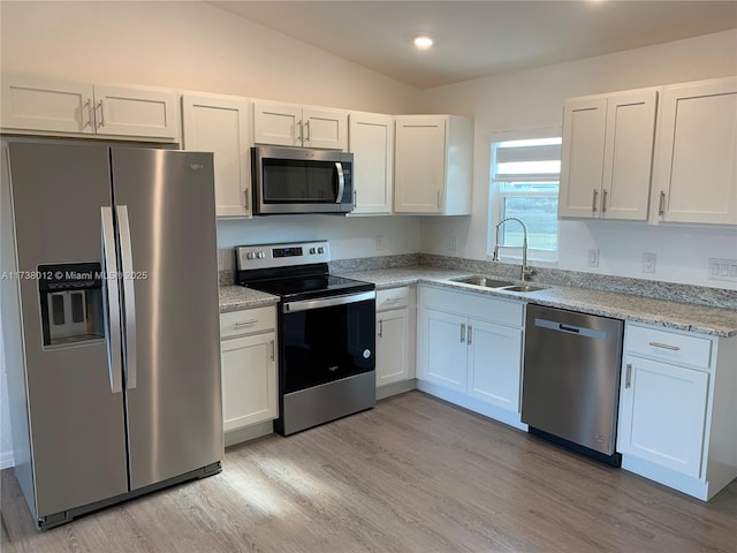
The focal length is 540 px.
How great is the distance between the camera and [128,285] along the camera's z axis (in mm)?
2457

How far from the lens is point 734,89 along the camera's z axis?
262 centimetres

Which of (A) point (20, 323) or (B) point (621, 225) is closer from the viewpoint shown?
(A) point (20, 323)

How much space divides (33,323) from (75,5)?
5.83 ft

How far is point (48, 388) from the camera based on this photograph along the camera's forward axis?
237 centimetres

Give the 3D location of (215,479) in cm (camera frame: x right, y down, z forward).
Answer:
(-82, 109, 290)

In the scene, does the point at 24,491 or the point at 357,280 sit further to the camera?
the point at 357,280

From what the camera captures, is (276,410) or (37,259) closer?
(37,259)

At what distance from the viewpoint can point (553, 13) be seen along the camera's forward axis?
9.48ft

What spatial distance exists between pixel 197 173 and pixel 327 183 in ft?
3.72

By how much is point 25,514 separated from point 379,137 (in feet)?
10.2

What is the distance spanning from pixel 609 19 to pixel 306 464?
9.66 ft

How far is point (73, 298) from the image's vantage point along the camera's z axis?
2438mm

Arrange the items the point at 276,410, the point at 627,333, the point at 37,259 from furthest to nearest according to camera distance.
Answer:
the point at 276,410 > the point at 627,333 > the point at 37,259

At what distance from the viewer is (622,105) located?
3.03 m

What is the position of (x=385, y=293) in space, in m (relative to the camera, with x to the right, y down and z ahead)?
(0.12, 0.12, 3.84)

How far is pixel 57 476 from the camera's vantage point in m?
2.44

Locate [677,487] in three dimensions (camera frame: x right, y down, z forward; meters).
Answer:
(1.61, 1.10, 2.80)

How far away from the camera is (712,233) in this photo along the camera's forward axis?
3041mm

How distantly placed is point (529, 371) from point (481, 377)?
396 millimetres

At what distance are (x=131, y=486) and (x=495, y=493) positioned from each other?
5.97 ft

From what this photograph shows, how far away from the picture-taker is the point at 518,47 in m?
3.44

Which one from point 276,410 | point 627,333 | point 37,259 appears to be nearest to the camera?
point 37,259
